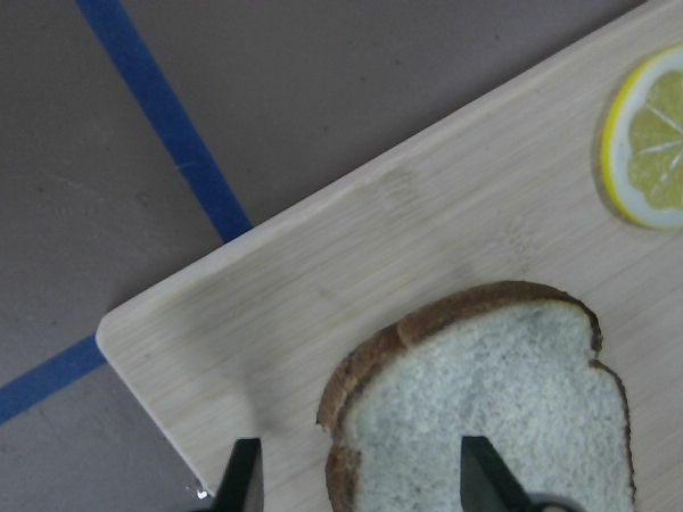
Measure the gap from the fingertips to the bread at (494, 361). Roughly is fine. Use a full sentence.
From the fingertips, the distance to the bread at (494, 361) comes to 5 cm.
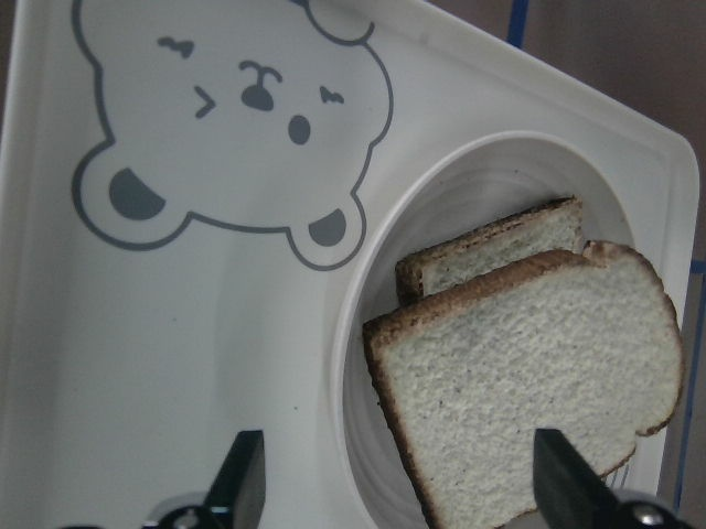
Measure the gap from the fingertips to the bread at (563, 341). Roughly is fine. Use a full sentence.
From the fingertips, the distance to the bread at (563, 341) comes to 10 cm.
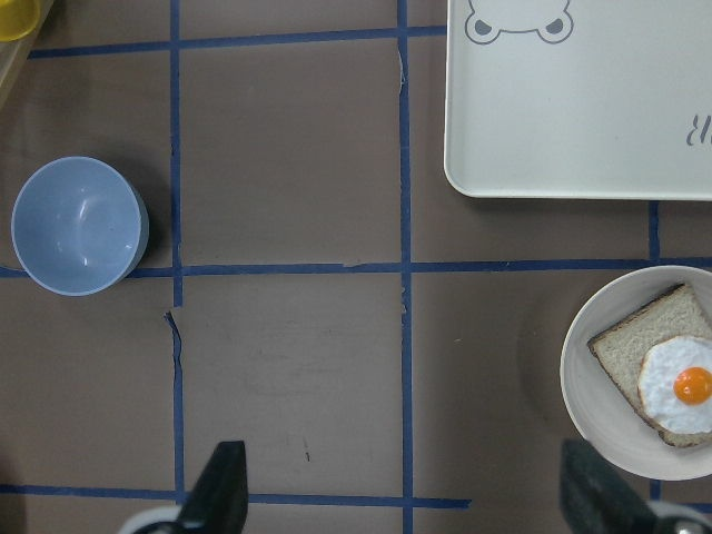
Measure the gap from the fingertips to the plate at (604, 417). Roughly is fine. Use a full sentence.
From the fingertips, the distance to the plate at (604, 417) comes to 42 cm.
